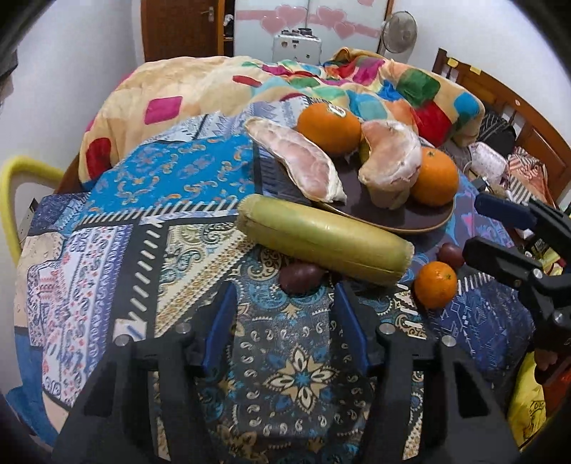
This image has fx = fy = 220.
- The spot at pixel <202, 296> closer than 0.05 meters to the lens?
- no
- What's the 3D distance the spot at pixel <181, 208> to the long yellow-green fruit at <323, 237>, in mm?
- The segment joining the spot at pixel <181, 208> and the long yellow-green fruit at <323, 237> has a length of 123 millimeters.
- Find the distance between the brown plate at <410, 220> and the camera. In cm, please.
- The brown plate at <410, 220> has a depth from the camera of 16.6 centimeters.
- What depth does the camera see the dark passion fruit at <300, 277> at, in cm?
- The dark passion fruit at <300, 277> sits 13.2 centimeters from the camera.
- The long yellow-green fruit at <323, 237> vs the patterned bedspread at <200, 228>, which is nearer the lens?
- Between the patterned bedspread at <200, 228> and the long yellow-green fruit at <323, 237>, the nearer to the camera turns out to be the long yellow-green fruit.
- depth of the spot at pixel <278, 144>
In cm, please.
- Relative to the camera, the spot at pixel <278, 144> sits at a depth of 17.2 centimeters.
